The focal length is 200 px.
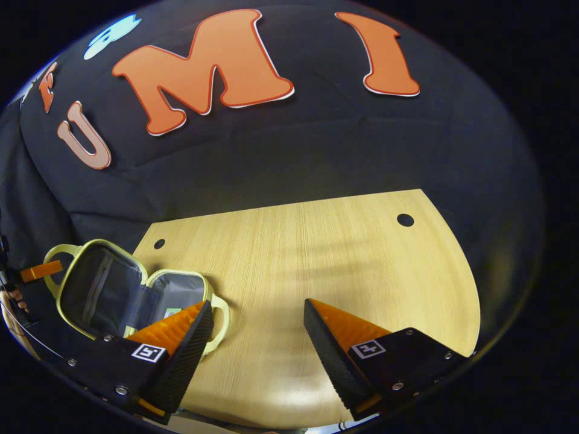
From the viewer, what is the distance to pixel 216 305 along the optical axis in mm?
364

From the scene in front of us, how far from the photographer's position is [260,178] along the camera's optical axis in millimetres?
545

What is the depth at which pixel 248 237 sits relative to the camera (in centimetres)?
58.0

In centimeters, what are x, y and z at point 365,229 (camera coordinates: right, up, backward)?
(22.0, -4.0, -52.6)

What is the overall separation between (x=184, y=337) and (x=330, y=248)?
45.2cm

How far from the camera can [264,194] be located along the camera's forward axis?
59.9 centimetres

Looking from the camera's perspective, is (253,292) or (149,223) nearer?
(253,292)

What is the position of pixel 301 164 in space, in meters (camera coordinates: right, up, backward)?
(0.037, 0.158, -0.509)

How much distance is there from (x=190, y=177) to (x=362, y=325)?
58.1 cm

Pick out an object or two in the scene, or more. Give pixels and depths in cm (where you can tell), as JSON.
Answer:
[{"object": "wooden table", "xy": [324, 259], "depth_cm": 47.8}, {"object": "green-and-white skin care tube", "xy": [172, 312]}, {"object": "small yellow-green suitcase", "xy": [73, 302]}]

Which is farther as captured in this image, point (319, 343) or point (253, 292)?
point (253, 292)

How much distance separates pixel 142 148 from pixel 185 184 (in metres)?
0.196

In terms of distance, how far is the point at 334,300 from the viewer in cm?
38.8

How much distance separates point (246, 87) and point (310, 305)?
0.434 m

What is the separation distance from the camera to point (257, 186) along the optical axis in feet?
1.869

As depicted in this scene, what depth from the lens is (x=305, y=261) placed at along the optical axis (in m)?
0.484

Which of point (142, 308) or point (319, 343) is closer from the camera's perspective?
point (319, 343)

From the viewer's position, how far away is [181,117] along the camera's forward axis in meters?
0.348
